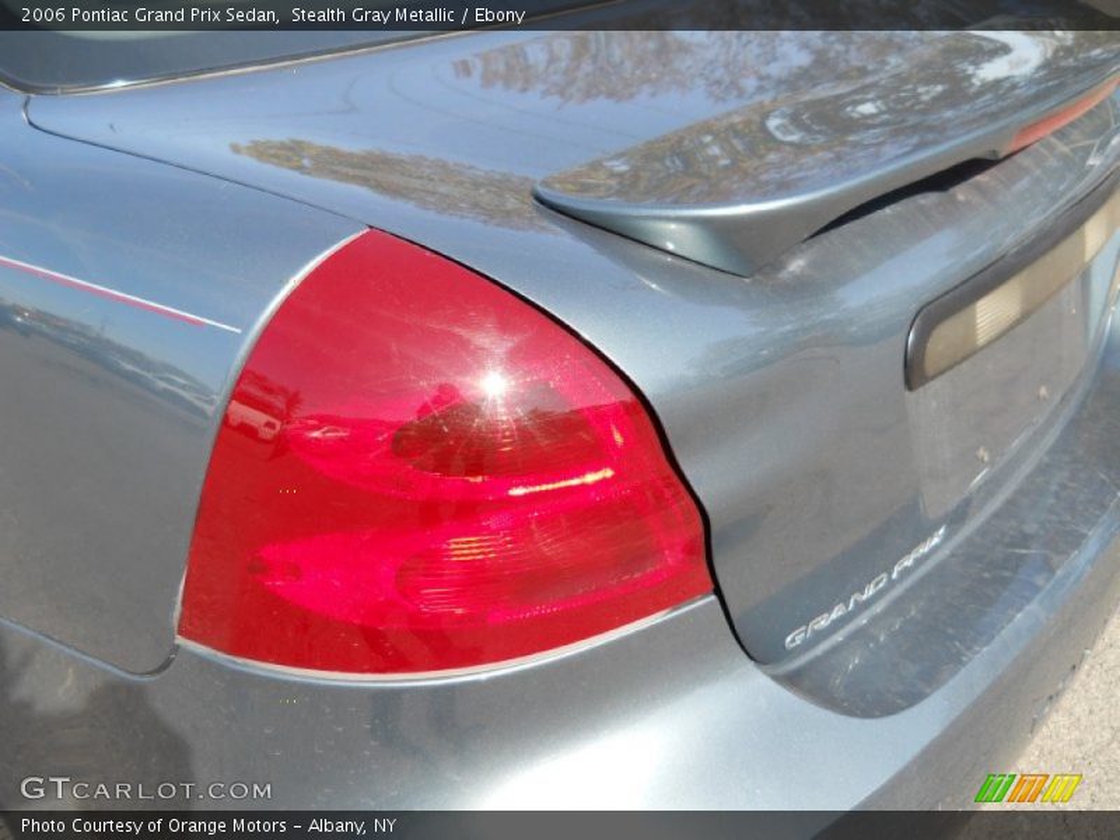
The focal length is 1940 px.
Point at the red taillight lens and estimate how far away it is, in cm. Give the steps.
Pixel: (427, 483)
Opposite edges: (209, 471), (688, 496)
Apparent span = √((688 - 209)² + (496 - 471)²) = 480 px
Actual span ≈ 36.0 cm
Distance from the camera = focal length · actual span / apparent span = 1940 · 36.0 / 480 = 145.5 cm
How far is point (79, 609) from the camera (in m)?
1.639
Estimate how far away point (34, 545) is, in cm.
168.2
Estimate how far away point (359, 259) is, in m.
1.478
